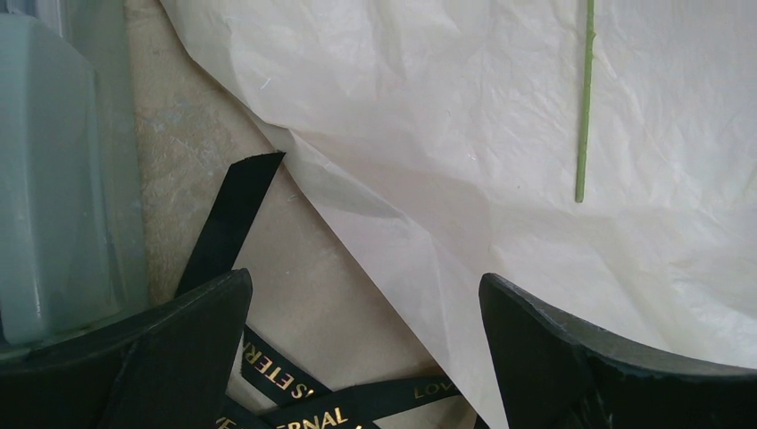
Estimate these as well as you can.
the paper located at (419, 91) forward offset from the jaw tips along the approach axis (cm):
17
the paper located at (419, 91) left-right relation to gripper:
right
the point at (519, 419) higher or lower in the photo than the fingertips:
lower
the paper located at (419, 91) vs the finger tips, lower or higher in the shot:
higher
